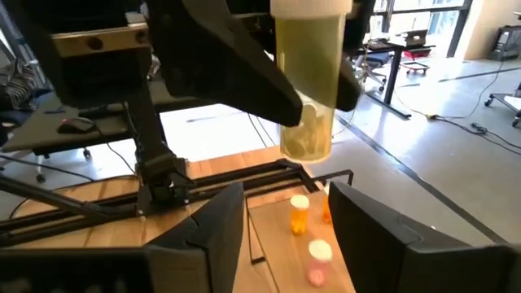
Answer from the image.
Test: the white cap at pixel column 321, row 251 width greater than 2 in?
nope

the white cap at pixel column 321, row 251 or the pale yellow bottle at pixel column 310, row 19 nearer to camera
the pale yellow bottle

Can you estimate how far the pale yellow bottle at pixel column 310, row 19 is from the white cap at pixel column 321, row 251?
about 283 mm

